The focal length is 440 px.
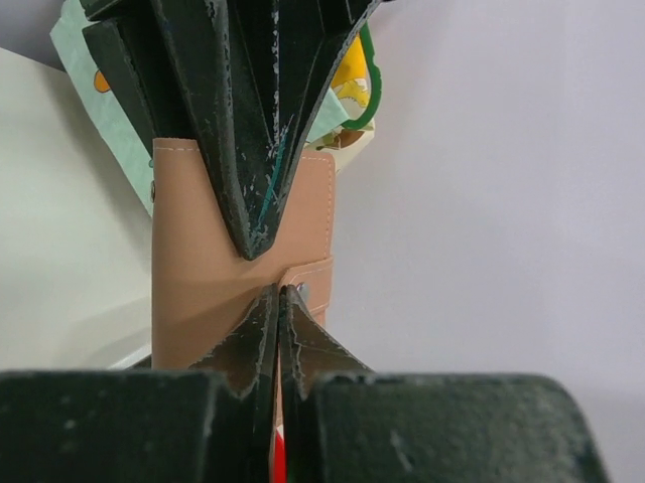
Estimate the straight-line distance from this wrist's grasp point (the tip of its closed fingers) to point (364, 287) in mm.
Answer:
607

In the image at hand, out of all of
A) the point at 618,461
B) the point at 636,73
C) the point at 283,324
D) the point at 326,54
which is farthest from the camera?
the point at 618,461

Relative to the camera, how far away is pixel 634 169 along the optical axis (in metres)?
0.65

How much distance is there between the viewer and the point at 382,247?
73.6 cm

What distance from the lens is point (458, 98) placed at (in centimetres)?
69.6

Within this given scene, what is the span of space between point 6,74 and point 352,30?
598 mm

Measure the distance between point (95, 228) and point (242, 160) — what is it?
0.49m

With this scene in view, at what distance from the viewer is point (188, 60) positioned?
108 mm

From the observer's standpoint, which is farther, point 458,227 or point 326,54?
point 458,227

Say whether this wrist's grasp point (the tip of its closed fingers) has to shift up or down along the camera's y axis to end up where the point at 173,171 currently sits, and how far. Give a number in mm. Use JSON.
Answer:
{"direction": "up", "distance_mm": 37}

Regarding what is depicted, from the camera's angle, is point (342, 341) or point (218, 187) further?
point (342, 341)

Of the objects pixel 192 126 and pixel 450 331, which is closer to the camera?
pixel 192 126

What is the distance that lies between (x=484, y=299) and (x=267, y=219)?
0.64m

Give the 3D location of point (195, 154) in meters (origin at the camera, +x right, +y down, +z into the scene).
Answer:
(-0.037, -0.025, 0.122)

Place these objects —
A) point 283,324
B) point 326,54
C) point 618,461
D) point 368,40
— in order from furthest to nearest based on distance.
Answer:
point 618,461, point 368,40, point 326,54, point 283,324

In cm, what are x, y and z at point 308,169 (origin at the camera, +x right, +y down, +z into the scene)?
(-0.5, -2.6, 15.9)

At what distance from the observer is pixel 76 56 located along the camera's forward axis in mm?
562

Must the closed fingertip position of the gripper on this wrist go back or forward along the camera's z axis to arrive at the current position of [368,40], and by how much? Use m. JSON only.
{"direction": "forward", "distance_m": 0.363}

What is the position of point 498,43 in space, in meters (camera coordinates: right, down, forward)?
(0.262, -0.298, 0.679)

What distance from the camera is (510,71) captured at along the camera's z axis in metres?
0.68

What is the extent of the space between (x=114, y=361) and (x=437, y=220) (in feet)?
1.68

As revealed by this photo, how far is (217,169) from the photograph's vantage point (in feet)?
0.40

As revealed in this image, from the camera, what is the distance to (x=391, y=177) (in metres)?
0.72

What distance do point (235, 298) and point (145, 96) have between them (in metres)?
0.07

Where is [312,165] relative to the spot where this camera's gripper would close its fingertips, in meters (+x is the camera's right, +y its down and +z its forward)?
(0.011, -0.045, 0.013)

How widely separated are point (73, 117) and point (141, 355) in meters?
0.42

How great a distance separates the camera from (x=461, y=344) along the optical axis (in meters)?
0.72
